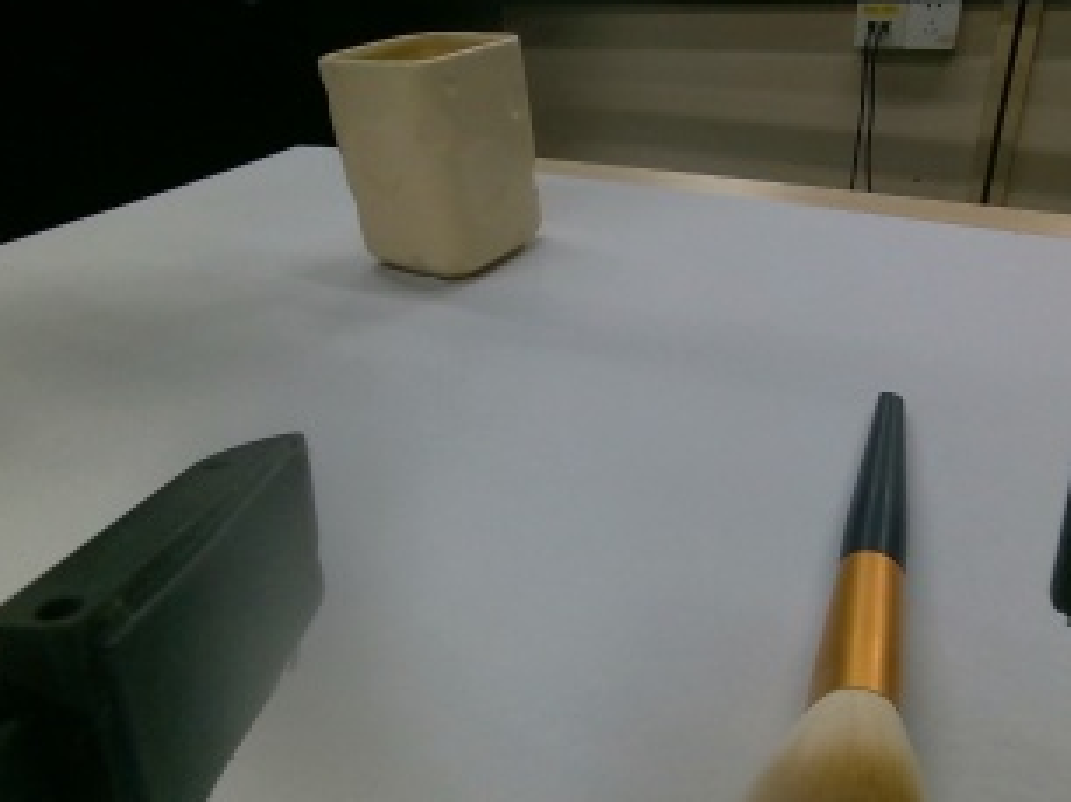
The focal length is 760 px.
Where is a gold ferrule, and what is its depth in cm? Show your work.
Location: (866, 614)
Endpoints: (826, 624), (899, 627)
Apparent size = sqrt((899 - 826)**2 + (627 - 624)**2) = 73 px
True size ~ 1.6 cm
Depth = focal length * true size / apparent size = 760 * 1.6 / 73 = 16.7 cm
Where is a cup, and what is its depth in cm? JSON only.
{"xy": [428, 89], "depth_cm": 34.4}
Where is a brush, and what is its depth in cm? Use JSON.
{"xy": [841, 782], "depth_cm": 13.6}
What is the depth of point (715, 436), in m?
0.268
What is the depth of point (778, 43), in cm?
141.6
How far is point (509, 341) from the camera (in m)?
0.340
